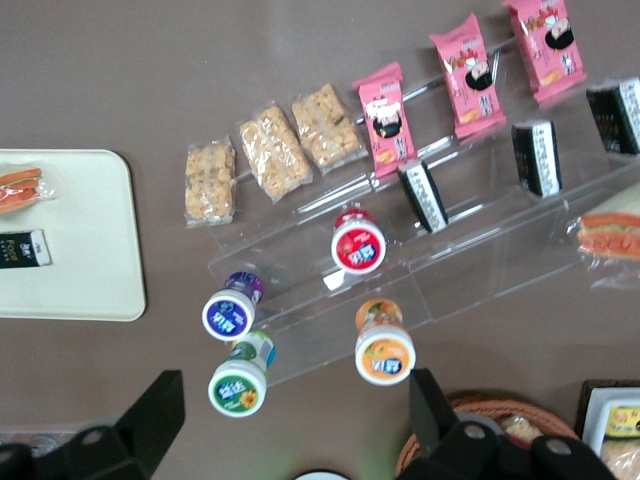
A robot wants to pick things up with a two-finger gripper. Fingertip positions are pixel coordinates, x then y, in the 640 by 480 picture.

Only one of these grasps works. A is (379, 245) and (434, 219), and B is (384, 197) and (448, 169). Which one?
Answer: B

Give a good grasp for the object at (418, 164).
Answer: [[398, 203], [442, 184]]

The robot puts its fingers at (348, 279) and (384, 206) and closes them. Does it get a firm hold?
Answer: Yes

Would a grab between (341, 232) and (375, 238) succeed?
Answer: No

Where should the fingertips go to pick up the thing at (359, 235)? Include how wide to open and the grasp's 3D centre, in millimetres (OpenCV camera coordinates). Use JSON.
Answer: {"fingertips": [[323, 244], [392, 236]], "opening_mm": 75, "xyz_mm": [36, 0, 418]}

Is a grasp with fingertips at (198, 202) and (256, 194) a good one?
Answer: No

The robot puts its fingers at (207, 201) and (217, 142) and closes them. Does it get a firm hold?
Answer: No

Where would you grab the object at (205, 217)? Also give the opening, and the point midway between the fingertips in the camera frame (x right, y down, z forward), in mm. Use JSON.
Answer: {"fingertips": [[183, 185], [242, 181]], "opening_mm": 83, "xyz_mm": [-153, -78, 527]}

